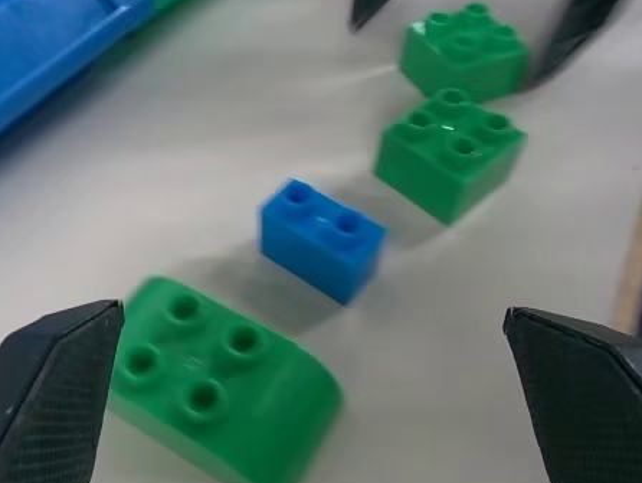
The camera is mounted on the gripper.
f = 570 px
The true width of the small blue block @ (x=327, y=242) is 2.4 centimetres.
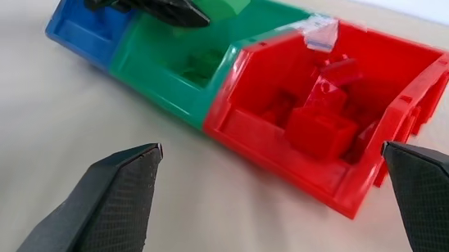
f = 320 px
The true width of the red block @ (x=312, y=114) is 12.1 centimetres.
